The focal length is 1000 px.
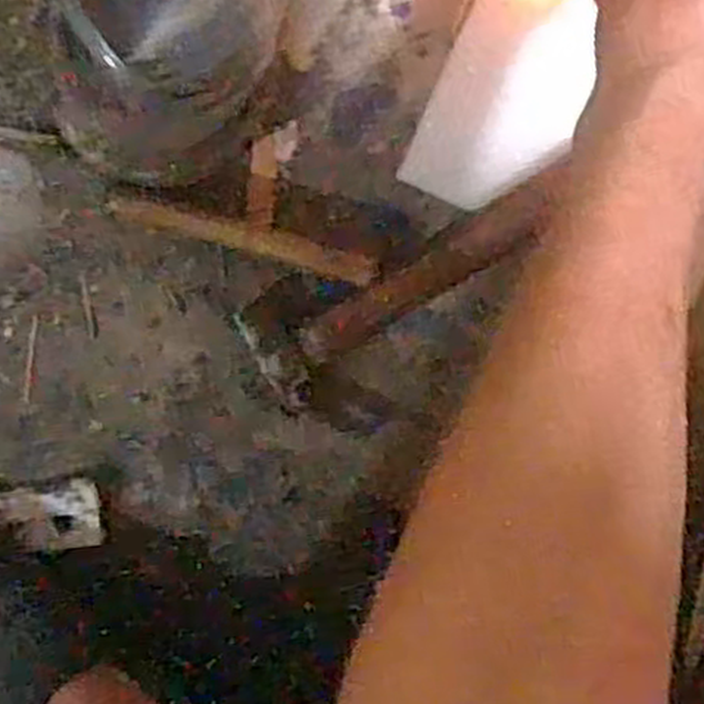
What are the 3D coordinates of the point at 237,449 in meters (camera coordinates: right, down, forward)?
(-0.060, 0.051, 0.520)

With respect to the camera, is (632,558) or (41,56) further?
(41,56)

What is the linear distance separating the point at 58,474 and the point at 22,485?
0.02m

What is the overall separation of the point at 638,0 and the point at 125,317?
0.936 ft

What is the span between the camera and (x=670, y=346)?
0.996 feet

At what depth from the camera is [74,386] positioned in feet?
1.66

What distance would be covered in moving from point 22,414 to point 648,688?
0.34 meters

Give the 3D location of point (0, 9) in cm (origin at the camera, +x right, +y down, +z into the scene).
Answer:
(-17.3, -16.9, 47.3)

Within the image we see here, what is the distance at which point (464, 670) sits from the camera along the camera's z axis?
250 millimetres

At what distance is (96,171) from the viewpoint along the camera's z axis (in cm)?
49.5

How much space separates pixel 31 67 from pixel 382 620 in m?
0.35

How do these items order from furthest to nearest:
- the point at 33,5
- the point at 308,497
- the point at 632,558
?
the point at 308,497 > the point at 33,5 > the point at 632,558

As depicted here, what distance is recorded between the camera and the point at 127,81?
49.3 cm

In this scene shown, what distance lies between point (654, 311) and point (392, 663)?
127 millimetres

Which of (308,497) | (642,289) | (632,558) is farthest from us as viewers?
(308,497)

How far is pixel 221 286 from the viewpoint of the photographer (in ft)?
1.68

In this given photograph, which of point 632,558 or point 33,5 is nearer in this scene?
point 632,558

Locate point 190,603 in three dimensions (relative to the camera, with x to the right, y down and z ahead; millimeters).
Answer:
(-82, 128, 502)

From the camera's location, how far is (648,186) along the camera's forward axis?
1.019ft

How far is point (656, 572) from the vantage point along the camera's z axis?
10.90 inches

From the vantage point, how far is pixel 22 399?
1.629 feet

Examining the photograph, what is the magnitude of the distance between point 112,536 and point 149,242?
0.501ft
